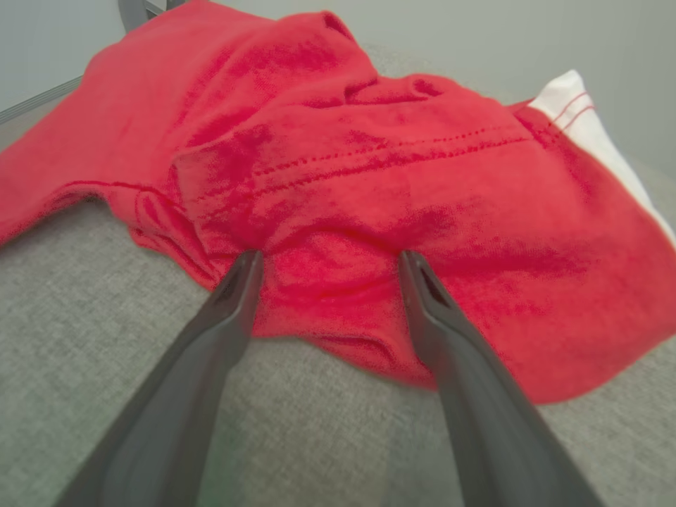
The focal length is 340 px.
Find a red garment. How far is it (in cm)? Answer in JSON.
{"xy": [234, 127], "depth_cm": 9.8}
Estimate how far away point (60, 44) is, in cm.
49.1
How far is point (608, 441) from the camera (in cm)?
9.3
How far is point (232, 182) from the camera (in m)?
0.097
